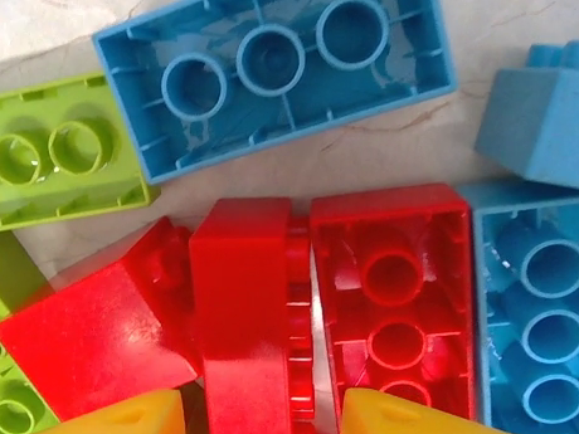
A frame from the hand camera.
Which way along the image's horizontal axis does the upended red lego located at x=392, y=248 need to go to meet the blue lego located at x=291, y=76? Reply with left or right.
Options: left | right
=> left
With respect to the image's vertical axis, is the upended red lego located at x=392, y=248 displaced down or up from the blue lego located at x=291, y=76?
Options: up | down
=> down
